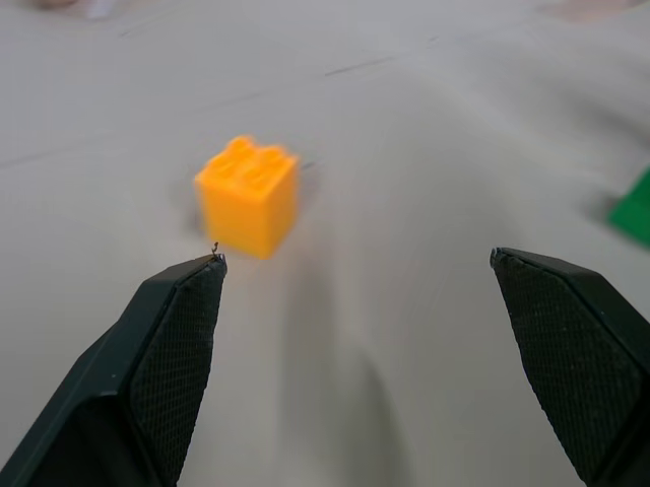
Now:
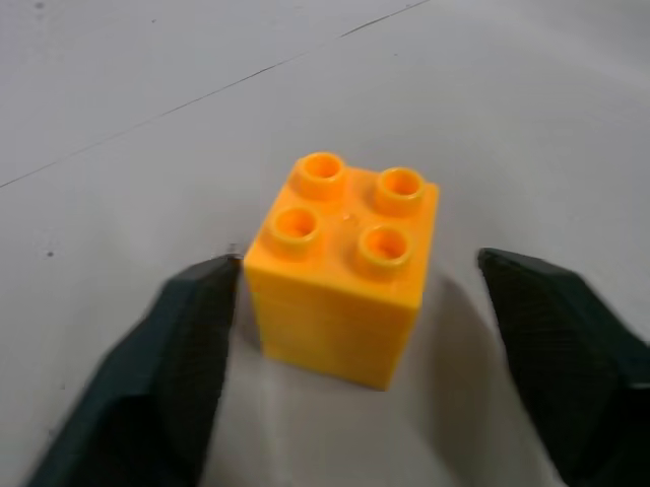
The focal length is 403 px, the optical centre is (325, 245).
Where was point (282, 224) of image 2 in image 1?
[238, 173]
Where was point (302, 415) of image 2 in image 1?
[237, 280]
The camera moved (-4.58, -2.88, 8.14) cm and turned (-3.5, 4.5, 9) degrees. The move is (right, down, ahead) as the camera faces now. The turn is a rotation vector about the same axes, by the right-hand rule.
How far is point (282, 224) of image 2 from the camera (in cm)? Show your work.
Match in image 1: (238, 173)
Lens distortion: small
Without the rotation = (238, 173) rotated by (3.5, -4.5, -9) degrees = (190, 163)
Parallax in x = 190 - 282 = -92 px
Pixels from centre = 190 - 325 = -135 px
Depth = (focal length · move right - pixels from centre · move ahead) / parallax = (403 · (-4.58) - (-135) · 8.14) / (-92) = (-1845.74 - (-1098.9)) / (-92) = -746.84 / (-92) = 8.1 cm
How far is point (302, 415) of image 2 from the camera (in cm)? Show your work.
Match in image 1: (237, 280)
Lens distortion: small
Without the rotation = (237, 280) rotated by (3.5, -4.5, -9) degrees = (209, 272)
Parallax in y = 272 - 415 = -143 px
Pixels from centre = 272 - 245 = 27 px
Depth = (focal length · move down - pixels from centre · move ahead) / parallax = (403 · (-2.88) - 27 · 8.14) / (-143) = (-1160.64 - 219.78) / (-143) = -1380.42 / (-143) = 9.7 cm
